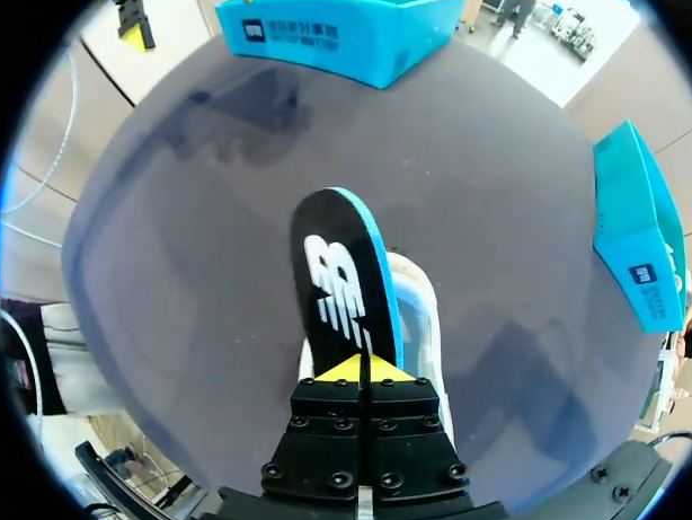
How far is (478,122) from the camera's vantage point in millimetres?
260

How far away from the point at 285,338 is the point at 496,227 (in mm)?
258

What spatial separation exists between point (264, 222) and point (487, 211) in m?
0.25

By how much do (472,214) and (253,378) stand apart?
0.968ft

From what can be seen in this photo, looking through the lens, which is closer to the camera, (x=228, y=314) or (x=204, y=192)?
(x=228, y=314)

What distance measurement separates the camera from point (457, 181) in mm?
242

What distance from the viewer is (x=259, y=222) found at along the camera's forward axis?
24.0cm

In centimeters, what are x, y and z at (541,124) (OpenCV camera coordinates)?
(34.3, -25.2, 26.4)

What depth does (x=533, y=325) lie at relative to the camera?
0.684 feet

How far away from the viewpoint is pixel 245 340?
21.8 centimetres

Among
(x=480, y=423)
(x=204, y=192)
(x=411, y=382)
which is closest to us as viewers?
(x=411, y=382)

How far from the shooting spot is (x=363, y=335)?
10.2cm

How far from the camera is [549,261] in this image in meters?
0.22

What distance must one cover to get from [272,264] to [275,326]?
6.1cm

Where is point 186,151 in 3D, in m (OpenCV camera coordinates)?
(-0.240, -0.161, 0.267)

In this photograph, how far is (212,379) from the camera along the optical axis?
210 mm

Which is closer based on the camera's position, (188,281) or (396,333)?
(396,333)

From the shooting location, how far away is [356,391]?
74 millimetres

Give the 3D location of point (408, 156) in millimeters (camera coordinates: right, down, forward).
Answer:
(70, -121, 249)

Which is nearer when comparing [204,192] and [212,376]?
[212,376]

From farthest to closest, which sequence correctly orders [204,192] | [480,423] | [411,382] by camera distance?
[204,192], [480,423], [411,382]

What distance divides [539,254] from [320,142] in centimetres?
30.1

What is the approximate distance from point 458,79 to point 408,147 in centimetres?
20.5
